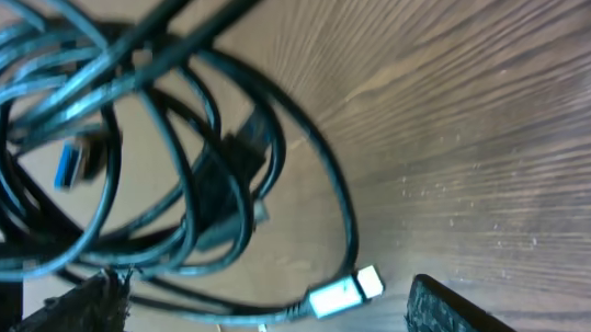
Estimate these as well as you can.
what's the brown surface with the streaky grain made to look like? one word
wood
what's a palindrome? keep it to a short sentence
it's a word or phrase that reads the same forwards and backwards, like 'level'.
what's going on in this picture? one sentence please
a tangle of dark cables with a bright metal-ended plug is lying on a brown wood-grain surface, seen up close between the tips of a gripper.
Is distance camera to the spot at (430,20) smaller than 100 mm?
Nope.
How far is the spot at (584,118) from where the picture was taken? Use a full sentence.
From the viewpoint of this photo, the spot at (584,118) is 164 mm away.
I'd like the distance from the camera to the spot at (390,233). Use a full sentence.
Relative to the camera, the spot at (390,233) sits at a depth of 314 mm.
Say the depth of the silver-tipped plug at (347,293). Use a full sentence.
The picture puts the silver-tipped plug at (347,293) at a depth of 123 mm.
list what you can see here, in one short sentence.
there are looped dark cables, a plug with a shiny end, a small blue-tipped connector, a wood-grain surface and dark gripper tips.
